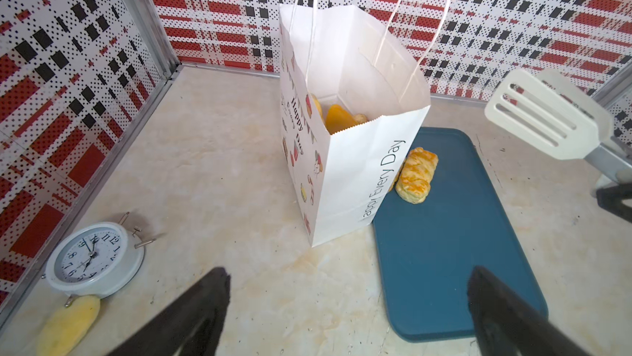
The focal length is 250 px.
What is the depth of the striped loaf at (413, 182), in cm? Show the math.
Real size ≈ 10.9 cm
Edges: (406, 201), (427, 150)
Size in the image = √((427 - 406)² + (201 - 150)²) = 55 px
Distance from the camera = focal length · real size / size in the image = 250 · 10.9 / 55 = 49.5 cm
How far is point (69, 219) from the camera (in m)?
0.42
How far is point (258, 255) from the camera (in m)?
0.39
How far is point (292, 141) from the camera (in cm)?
37.3
